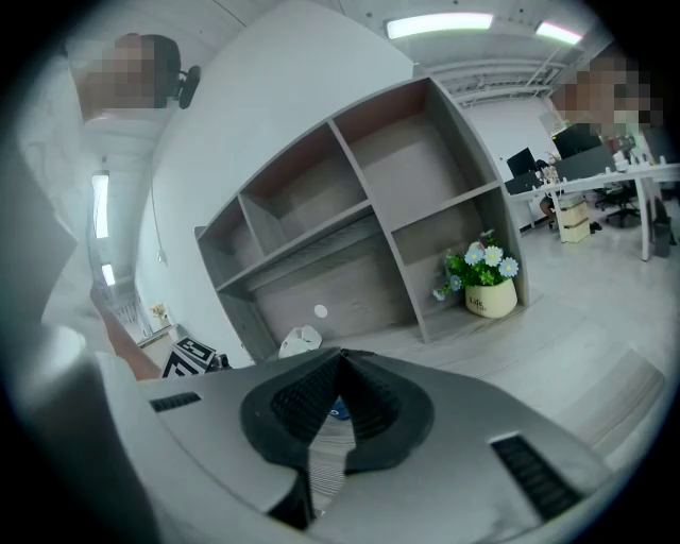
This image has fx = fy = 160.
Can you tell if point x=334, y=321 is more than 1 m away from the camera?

no

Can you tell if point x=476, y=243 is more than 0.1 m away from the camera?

yes

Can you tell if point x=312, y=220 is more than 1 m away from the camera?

no

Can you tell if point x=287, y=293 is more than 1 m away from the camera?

no

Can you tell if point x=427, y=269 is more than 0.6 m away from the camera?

no

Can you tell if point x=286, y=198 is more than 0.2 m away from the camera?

yes

